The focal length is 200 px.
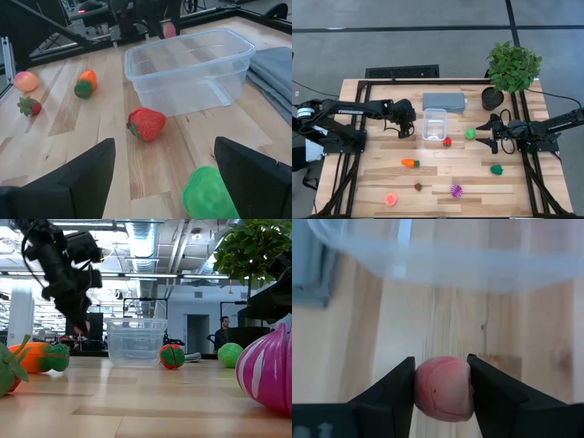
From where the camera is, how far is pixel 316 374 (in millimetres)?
171

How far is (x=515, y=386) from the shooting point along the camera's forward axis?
7.2 cm

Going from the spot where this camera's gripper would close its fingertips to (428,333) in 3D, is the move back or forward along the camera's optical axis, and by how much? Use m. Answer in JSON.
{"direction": "forward", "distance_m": 0.071}

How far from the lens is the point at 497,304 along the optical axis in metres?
0.187

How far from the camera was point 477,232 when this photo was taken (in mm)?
198

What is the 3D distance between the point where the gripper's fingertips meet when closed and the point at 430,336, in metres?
0.072

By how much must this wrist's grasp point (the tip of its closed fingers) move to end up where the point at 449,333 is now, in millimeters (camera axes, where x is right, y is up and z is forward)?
(10, 16, 71)

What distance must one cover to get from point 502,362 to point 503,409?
116mm

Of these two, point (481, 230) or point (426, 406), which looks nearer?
point (426, 406)

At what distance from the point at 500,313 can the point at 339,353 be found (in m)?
0.153

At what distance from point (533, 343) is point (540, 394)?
0.419 ft

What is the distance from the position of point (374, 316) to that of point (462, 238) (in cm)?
11.4

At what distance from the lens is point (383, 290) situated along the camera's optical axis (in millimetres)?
186

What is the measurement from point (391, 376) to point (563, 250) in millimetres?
205

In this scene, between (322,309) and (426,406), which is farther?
(322,309)

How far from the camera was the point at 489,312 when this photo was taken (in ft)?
0.608

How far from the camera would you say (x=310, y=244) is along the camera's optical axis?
0.543ft

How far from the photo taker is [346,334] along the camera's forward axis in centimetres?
17.8

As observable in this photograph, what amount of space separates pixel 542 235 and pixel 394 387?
20.7cm

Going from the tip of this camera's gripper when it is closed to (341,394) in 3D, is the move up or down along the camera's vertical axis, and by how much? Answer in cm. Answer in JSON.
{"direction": "down", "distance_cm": 3.9}

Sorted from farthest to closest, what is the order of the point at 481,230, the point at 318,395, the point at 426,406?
the point at 481,230 > the point at 318,395 > the point at 426,406

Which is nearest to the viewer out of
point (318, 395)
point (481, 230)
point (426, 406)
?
point (426, 406)

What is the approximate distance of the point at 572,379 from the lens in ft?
0.584

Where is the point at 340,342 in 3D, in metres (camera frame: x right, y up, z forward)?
(-0.091, -0.013, 0.177)

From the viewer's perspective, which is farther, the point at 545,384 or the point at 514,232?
the point at 514,232

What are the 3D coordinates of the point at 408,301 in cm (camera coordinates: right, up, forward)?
(-2.8, 2.5, 18.5)

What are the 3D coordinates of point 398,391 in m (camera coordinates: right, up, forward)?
(-0.014, -0.021, 0.066)
